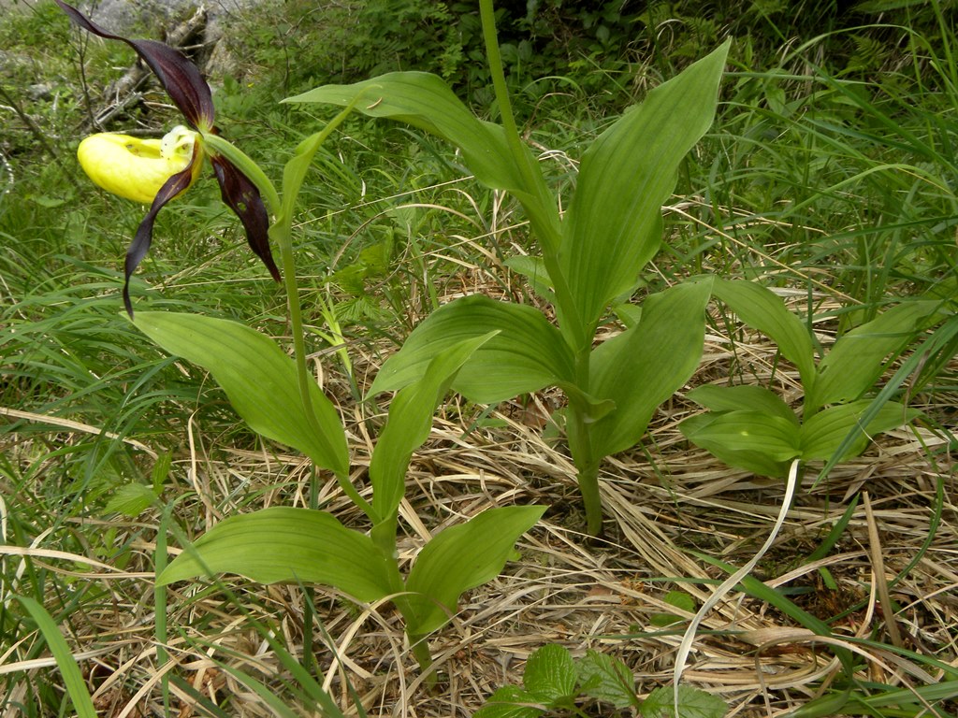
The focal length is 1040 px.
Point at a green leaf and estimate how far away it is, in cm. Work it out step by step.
Position in the image: (632, 187)
Endpoints: (573, 300), (728, 41)
Apparent span = sqrt((728 - 573)^2 + (300 - 41)^2) = 302 px
Actual span ≈ 17.0 cm
Distance from the camera = focal length * actual span / apparent span = 1040 * 17.0 / 302 = 58.5 cm
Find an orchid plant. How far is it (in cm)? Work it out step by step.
Position in the image: (823, 386)
Endpoints: (692, 441), (946, 315)
Apparent span = sqrt((946 - 692)^2 + (441 - 315)^2) = 284 px
Actual span ≈ 16.4 cm
Distance from the camera = focal length * actual span / apparent span = 1040 * 16.4 / 284 = 60.1 cm
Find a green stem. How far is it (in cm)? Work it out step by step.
Position in the image: (289, 281)
Endpoints: (217, 135), (367, 514)
Apparent span = sqrt((367 - 217)^2 + (514 - 135)^2) = 408 px
Actual span ≈ 19.6 cm
Distance from the camera = focal length * actual span / apparent span = 1040 * 19.6 / 408 = 50.0 cm
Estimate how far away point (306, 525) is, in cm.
53.2
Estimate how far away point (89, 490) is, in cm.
68.4
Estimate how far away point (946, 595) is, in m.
0.540
